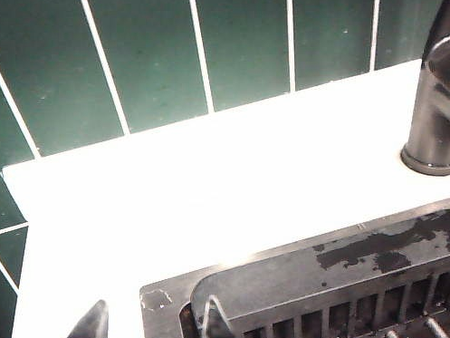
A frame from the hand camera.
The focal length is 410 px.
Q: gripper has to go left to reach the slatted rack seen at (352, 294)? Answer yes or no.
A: No
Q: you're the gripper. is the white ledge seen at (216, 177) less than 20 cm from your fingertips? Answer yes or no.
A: No
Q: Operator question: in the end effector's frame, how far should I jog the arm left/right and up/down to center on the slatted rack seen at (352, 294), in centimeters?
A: Right 11.0 cm, down 13.5 cm
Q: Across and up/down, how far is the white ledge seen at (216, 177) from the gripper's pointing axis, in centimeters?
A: Right 2.6 cm, down 13.2 cm
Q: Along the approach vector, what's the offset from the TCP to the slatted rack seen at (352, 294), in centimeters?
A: 12.7 cm
